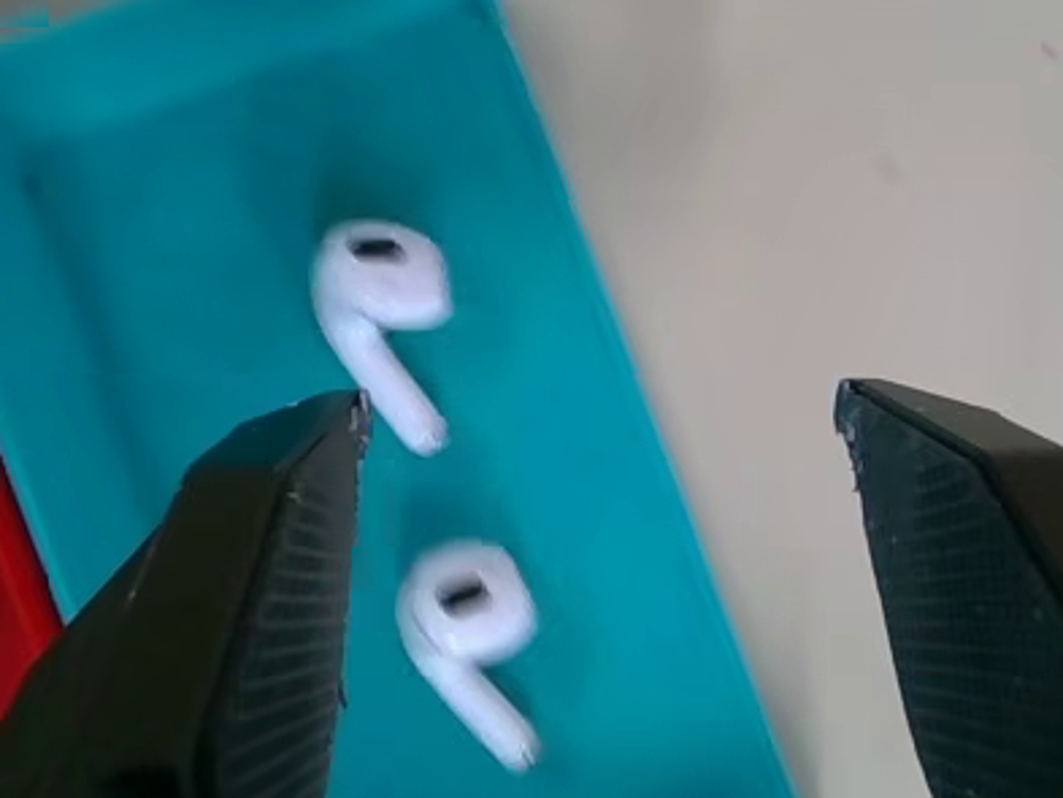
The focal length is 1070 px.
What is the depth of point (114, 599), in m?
0.068
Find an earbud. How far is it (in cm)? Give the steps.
Pixel: (469, 615)
Edge pixels: (463, 542), (471, 731)
Size in the image = √((471 − 463)² + (731 − 542)²) = 189 px
Real size ≈ 2.7 cm
Depth = focal length × real size ÷ size in the image = 1070 × 2.7 ÷ 189 = 15.3 cm
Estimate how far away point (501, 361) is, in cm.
16.1
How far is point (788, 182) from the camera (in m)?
0.171
